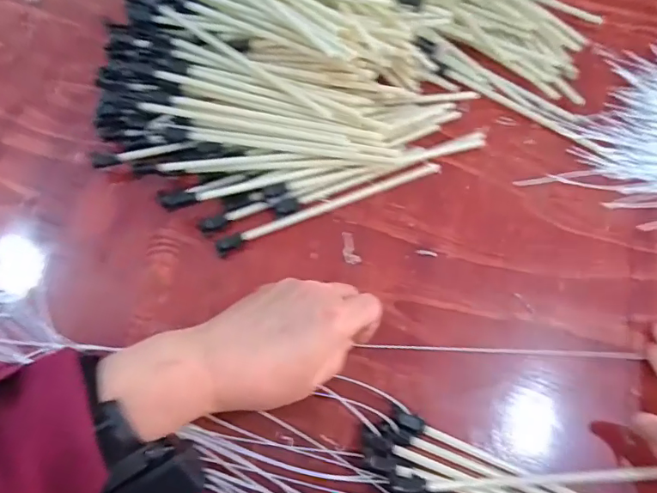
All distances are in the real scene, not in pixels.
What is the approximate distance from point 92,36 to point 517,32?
41.6cm

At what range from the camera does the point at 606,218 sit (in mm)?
397

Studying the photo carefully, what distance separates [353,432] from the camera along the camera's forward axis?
333mm

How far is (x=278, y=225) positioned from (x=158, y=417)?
184 millimetres

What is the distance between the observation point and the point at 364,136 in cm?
40.2

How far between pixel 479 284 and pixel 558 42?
254 millimetres

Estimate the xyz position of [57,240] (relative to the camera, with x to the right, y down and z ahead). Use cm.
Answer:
(-21.7, -0.5, 38.2)

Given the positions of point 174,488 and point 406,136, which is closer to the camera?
point 174,488

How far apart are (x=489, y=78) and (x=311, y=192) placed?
0.674ft

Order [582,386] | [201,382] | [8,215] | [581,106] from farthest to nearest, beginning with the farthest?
[581,106], [8,215], [582,386], [201,382]

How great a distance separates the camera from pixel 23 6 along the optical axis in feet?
1.563

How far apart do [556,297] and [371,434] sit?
0.592ft

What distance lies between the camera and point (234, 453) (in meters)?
0.323

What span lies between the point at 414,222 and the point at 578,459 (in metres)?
0.209

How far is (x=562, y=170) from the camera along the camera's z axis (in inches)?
16.46

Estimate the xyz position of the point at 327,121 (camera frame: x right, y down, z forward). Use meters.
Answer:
(-0.001, -0.104, 0.397)

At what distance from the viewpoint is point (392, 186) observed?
16.21 inches

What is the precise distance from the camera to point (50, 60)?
0.450 m

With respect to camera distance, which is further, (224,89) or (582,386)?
(224,89)

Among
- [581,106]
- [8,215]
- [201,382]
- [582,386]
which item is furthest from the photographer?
[581,106]

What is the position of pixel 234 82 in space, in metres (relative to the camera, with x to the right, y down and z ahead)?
(-0.081, -0.140, 0.406)

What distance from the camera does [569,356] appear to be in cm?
35.1

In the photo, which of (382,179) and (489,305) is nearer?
(489,305)
